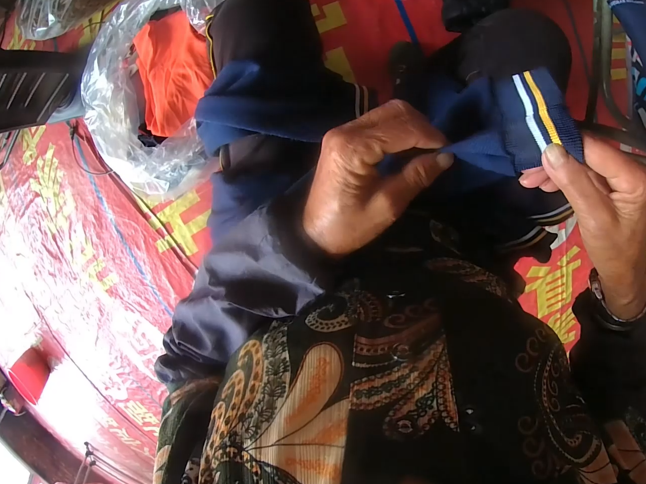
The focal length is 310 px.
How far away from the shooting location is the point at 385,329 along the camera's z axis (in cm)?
19.3

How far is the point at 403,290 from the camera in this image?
0.222 m

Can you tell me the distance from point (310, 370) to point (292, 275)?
0.064m

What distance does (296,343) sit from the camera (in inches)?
7.76

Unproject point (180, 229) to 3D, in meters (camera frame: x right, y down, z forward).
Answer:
(-0.418, -0.039, 0.826)

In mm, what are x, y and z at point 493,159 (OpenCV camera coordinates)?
(106, -54, 168)

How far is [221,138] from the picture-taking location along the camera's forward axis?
0.294m

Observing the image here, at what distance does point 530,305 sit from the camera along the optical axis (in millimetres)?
888

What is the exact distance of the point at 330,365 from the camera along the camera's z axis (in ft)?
0.590

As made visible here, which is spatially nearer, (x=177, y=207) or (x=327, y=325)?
(x=327, y=325)

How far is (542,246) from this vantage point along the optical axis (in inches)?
10.67

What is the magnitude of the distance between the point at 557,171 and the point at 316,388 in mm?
198

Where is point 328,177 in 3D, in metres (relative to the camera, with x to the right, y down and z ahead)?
(0.003, -0.040, 0.188)

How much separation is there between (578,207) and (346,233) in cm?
15.0

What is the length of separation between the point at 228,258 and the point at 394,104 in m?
0.163

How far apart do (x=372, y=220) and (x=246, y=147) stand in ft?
0.548

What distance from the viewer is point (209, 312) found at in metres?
0.249

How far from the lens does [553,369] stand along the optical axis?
0.165 m

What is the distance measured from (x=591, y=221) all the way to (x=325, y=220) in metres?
0.169
